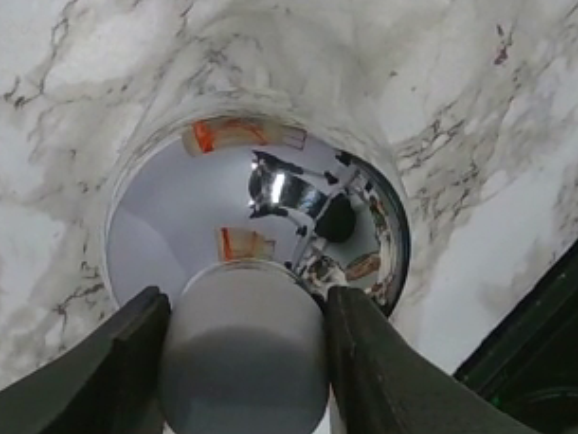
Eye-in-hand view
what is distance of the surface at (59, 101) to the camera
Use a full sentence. The camera sees the surface at (59, 101) at a depth of 27.2 centimeters.
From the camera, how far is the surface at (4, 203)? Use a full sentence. The surface at (4, 203) sits 29.0 centimeters from the camera.
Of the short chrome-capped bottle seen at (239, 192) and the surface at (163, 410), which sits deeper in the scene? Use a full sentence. Seen from the camera, of the short chrome-capped bottle seen at (239, 192) and the surface at (163, 410) the further one is the short chrome-capped bottle seen at (239, 192).
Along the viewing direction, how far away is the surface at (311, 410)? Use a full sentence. The surface at (311, 410) appears at a camera distance of 12.8 centimeters.
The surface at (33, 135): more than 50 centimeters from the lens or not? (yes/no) no
